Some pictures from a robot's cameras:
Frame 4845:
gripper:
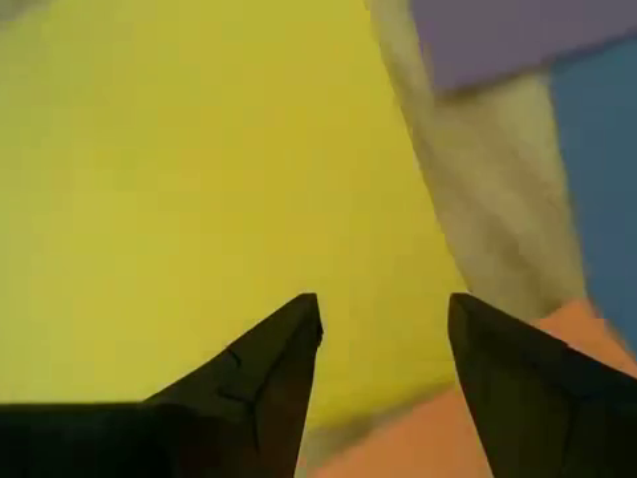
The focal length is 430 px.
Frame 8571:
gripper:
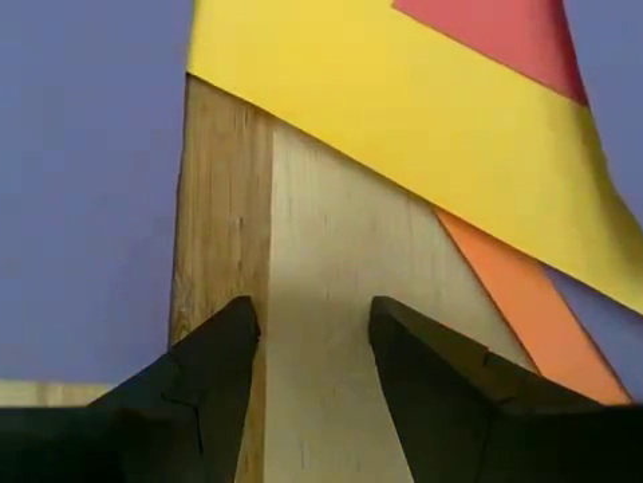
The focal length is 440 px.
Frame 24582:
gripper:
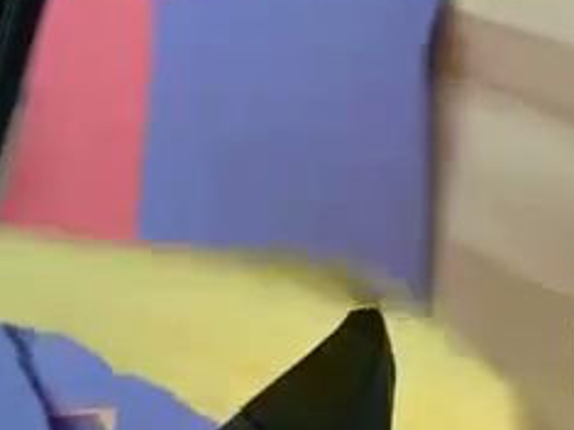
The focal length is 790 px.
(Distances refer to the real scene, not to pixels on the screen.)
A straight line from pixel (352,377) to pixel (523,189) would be 9 inches long.
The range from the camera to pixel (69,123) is 24 inches.
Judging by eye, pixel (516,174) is 12 inches from the camera.
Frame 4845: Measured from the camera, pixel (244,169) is 8 inches away.
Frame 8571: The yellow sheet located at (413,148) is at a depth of 5 inches.
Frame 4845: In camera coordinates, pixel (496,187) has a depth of 6 inches.
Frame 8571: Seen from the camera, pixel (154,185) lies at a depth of 5 inches.
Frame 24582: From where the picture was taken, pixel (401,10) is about 14 inches away.
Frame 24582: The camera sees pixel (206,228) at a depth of 18 inches.
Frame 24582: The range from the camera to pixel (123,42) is 22 inches.
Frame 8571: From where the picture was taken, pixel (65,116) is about 5 inches away.
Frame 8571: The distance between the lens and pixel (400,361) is 3 inches.
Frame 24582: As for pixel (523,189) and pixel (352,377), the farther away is pixel (523,189).
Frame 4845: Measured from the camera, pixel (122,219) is 9 inches away.
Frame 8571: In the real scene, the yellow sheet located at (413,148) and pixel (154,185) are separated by 3 inches, point to point.
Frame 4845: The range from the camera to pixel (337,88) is 7 inches.
